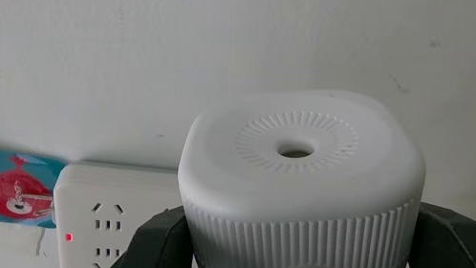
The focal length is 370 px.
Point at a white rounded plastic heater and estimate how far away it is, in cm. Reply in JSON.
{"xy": [301, 197], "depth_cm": 7.2}
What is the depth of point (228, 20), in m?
0.187
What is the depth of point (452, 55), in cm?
21.5
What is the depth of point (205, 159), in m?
0.086
